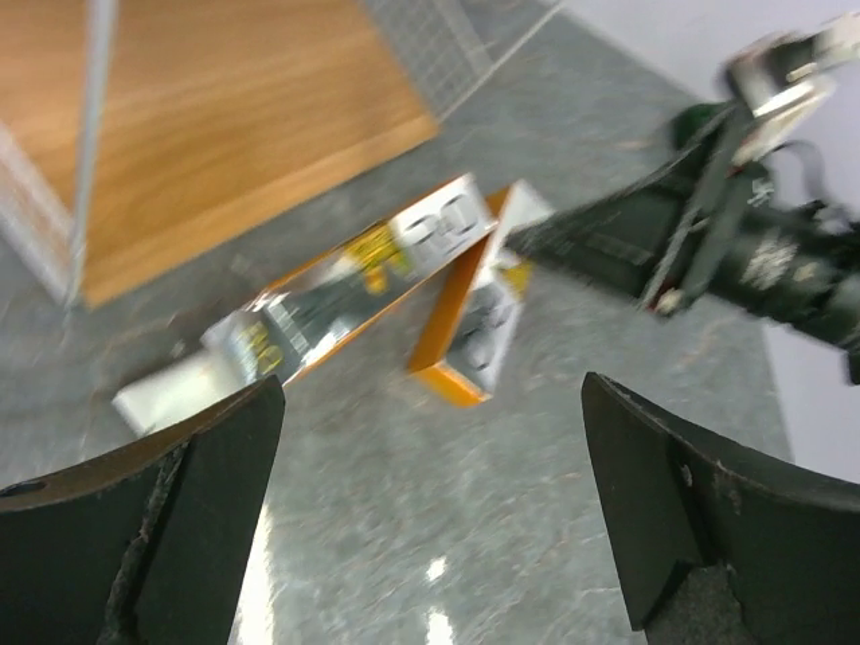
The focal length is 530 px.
Prompt: Are my finger tips less than 390 mm off from the box at (466, 336)? Yes or no?
Response: Yes.

